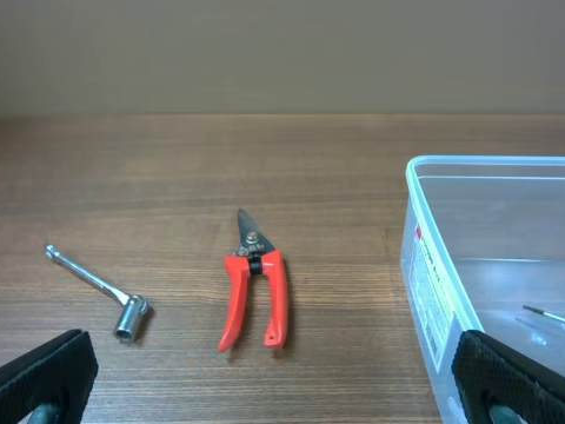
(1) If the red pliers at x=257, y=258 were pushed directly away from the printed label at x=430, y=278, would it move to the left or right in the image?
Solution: left
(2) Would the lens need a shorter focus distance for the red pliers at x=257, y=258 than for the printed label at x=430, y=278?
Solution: no
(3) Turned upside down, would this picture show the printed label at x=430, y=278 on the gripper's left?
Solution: yes
